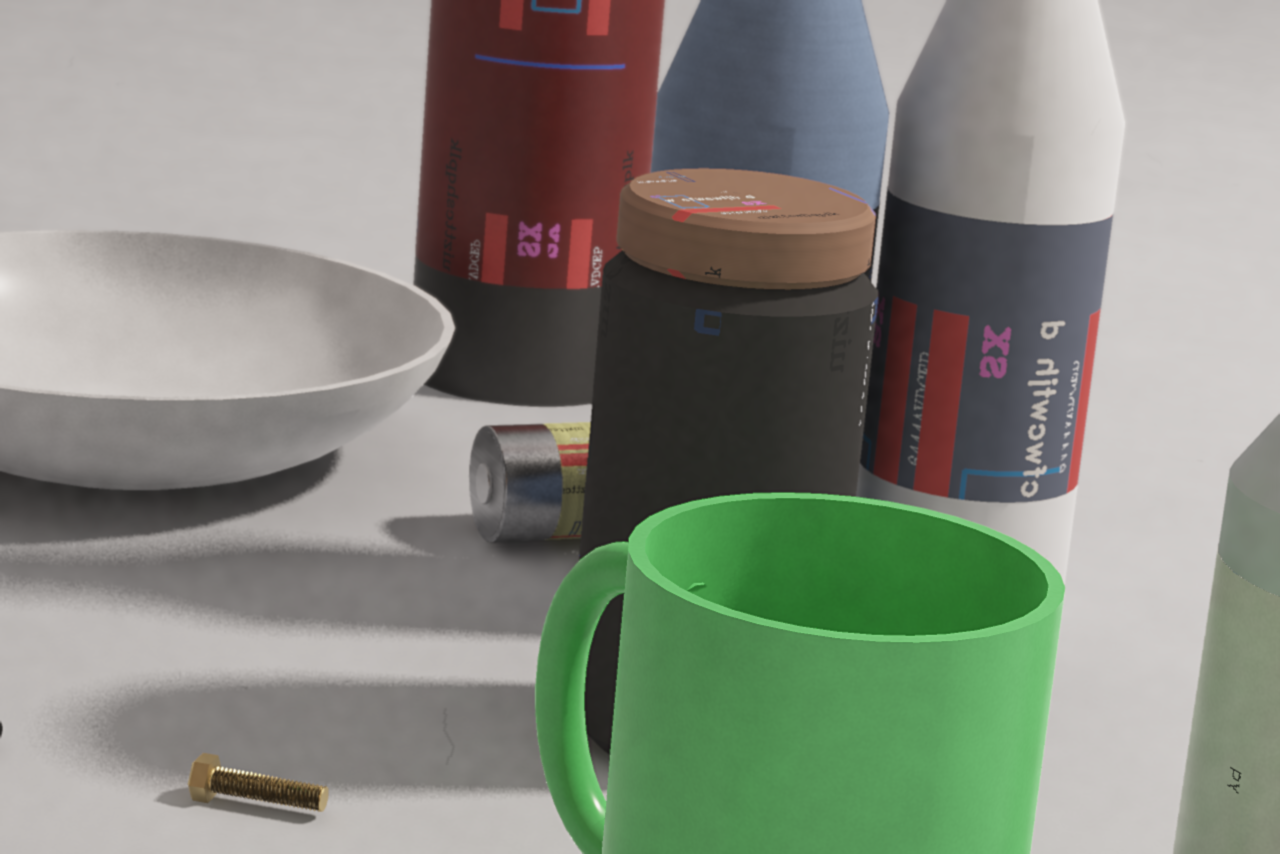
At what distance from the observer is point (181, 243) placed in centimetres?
97.5

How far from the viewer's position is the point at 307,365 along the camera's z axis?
37.21 inches

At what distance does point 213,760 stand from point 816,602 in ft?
0.510

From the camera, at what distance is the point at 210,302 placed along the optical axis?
3.182 ft

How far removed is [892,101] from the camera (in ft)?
5.163

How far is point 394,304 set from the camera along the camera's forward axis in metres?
0.939

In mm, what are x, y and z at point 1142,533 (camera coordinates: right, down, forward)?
(151, 32, 900)

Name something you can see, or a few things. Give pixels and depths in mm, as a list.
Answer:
- bowl (193, 346): 960 mm

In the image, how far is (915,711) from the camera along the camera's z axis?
1.661ft

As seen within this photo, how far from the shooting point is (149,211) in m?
1.193

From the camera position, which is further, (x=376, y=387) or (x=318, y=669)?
(x=376, y=387)

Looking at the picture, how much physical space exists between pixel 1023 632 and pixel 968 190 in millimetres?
266

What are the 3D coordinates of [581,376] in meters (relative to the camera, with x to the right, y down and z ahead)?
(-0.019, -0.017, 0.978)

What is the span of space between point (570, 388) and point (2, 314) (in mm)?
183

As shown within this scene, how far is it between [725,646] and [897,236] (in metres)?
0.291

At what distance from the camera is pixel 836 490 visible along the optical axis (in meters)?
0.680

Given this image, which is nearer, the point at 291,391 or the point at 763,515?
the point at 763,515

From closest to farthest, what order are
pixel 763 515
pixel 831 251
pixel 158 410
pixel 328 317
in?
pixel 763 515
pixel 831 251
pixel 158 410
pixel 328 317
